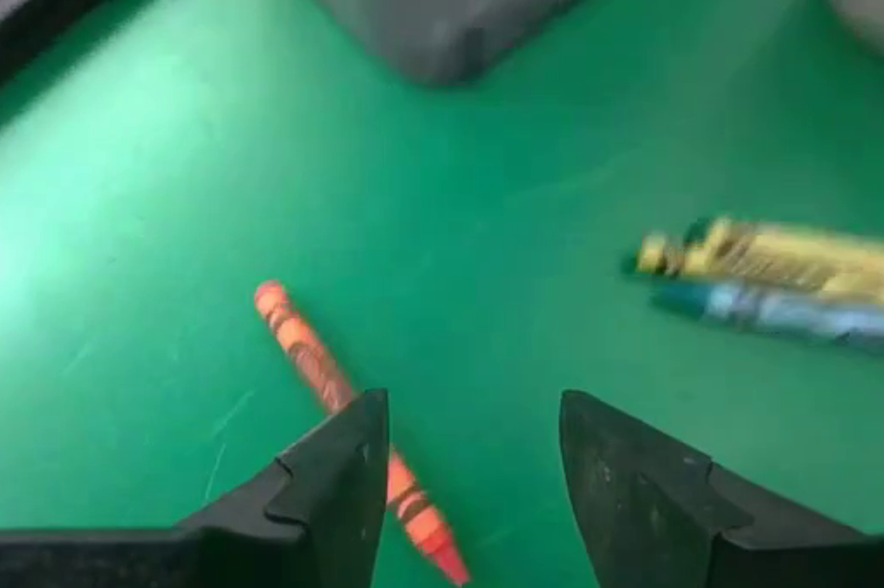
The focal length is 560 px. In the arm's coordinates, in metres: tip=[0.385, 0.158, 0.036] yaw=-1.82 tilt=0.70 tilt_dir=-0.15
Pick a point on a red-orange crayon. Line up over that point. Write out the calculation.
Red-orange crayon: at (320, 376)
Where the gripper would land: (477, 440)
Offset right in the picture ~ -0.041 m
Offset up in the picture ~ 0.016 m
Picture right, in the arm's axes = (cos(yaw), sin(yaw)) = (cos(-1.82), sin(-1.82)) = (-0.247, -0.969)
Picture up, in the arm's axes = (-sin(yaw), cos(yaw)) = (0.969, -0.247)
Move = offset right * picture right + offset up * picture up = -0.041 * (-0.247, -0.969) + 0.016 * (0.969, -0.247) = (0.026, 0.036) m
Goal = tip + move = (0.385, 0.158) + (0.026, 0.036) = (0.411, 0.194) m
Distance to move = sqrt(0.026**2 + 0.036**2) = 0.044 m
Lined up before the move (within 0.02 m)? 0.044 >= 0.02, so no
